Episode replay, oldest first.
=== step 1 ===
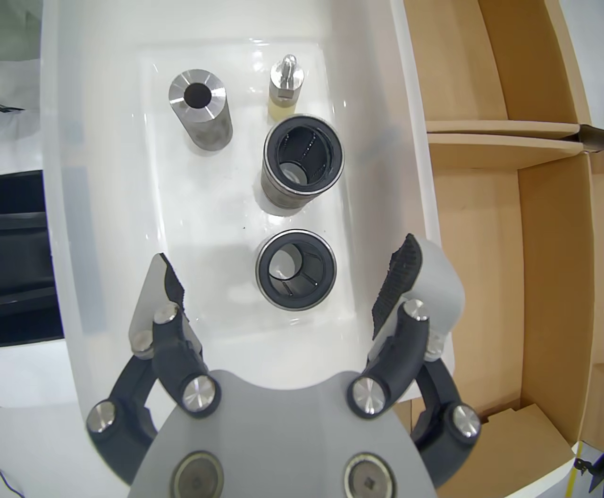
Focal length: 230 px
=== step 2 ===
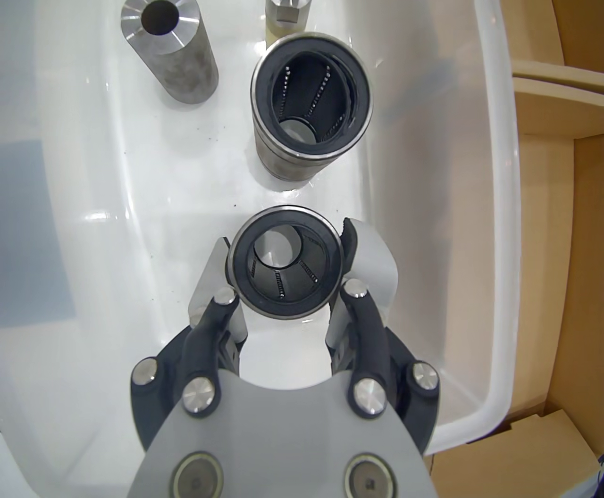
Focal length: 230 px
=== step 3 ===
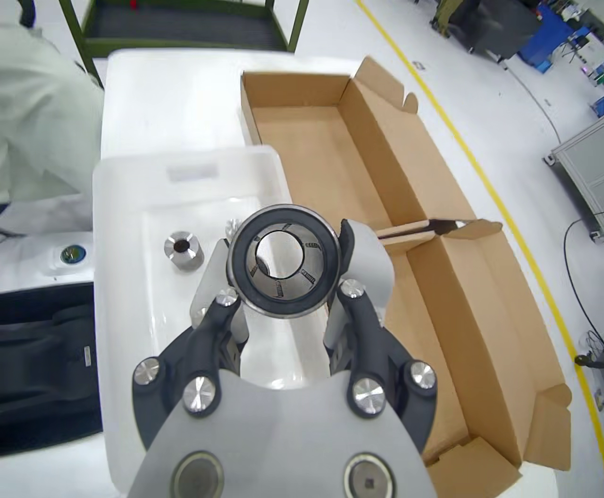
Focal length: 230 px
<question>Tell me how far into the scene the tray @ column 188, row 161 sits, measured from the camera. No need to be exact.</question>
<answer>26 centimetres.</answer>
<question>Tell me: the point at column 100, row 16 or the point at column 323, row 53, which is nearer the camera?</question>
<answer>The point at column 100, row 16.</answer>
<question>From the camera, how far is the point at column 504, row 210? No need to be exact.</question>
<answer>147 centimetres.</answer>
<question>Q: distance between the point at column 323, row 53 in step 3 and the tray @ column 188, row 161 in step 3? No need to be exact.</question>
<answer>185 centimetres.</answer>
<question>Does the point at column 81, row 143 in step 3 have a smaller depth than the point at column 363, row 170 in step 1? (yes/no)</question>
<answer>No.</answer>
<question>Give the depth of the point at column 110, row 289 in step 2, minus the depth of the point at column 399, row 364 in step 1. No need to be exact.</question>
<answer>9 centimetres.</answer>
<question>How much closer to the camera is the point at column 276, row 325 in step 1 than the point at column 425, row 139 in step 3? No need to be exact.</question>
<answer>32 centimetres.</answer>
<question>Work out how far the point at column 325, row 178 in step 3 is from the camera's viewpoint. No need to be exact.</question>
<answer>40 centimetres.</answer>
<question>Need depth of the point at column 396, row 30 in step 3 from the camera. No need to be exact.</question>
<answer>208 centimetres.</answer>
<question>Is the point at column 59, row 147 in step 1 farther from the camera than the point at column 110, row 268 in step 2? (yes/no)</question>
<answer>No.</answer>
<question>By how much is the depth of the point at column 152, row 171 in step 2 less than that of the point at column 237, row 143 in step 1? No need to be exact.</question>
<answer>5 centimetres.</answer>
